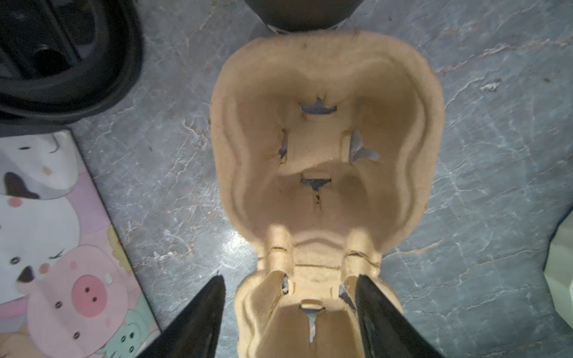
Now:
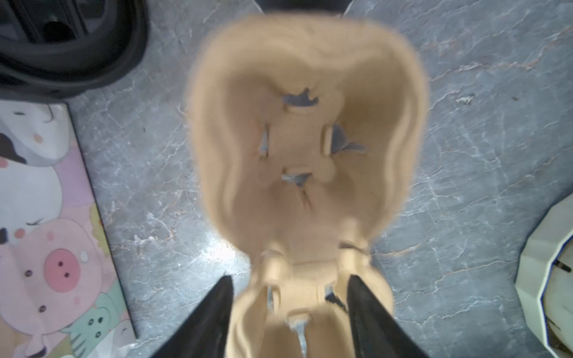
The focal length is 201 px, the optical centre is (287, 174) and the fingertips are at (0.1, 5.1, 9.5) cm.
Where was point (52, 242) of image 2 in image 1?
[77, 270]
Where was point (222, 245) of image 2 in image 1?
[241, 255]
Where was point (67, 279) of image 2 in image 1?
[95, 302]
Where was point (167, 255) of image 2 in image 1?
[188, 268]
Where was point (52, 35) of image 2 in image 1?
[44, 64]
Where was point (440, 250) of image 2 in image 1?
[465, 244]
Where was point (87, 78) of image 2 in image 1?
[87, 103]
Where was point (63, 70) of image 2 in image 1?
[62, 99]
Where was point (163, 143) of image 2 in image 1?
[171, 160]
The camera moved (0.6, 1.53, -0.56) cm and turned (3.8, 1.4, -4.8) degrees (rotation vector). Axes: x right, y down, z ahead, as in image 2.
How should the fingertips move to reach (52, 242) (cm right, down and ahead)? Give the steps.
Same point in image 1: (77, 270)
Lens distortion: small
With the camera's turn undone = (77, 270) rotated by (-3.8, -1.4, 4.8) degrees = (51, 270)
Parallax in y = 270 - 242 = 28 px
Pixels from centre = 270 - 174 = 96 px
Depth = (focal length × move down - pixels from centre × move ahead) / parallax = (201 × 1.53 - 96 × (-0.56)) / 28 = (307.53 - (-53.76)) / 28 = 361.29 / 28 = 12.9 cm
Right of the camera ≈ -15.1 cm
Down from the camera ≈ 4.1 cm
Offset = (right, down, depth) - fingertips = (-15.1, 4.1, 12.9) - (0.1, 5.1, 9.5) = (-15.2, -1.0, 3.4) cm
Between the fingers? no
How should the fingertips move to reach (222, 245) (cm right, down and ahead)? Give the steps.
Same point in image 1: (241, 255)
Lens distortion: small
With the camera's turn undone = (241, 255) rotated by (-3.8, -1.4, 4.8) degrees = (227, 267)
Parallax in y = 267 - 245 = 22 px
Pixels from centre = 267 - 174 = 93 px
Depth = (focal length × move down - pixels from centre × move ahead) / parallax = (201 × 1.53 - 93 × (-0.56)) / 22 = (307.53 - (-52.08)) / 22 = 359.61 / 22 = 16.3 cm
Right of the camera ≈ -5.3 cm
Down from the camera ≈ 5.4 cm
Offset = (right, down, depth) - fingertips = (-5.3, 5.4, 16.3) - (0.1, 5.1, 9.5) = (-5.4, 0.3, 6.8) cm
Between the fingers? no
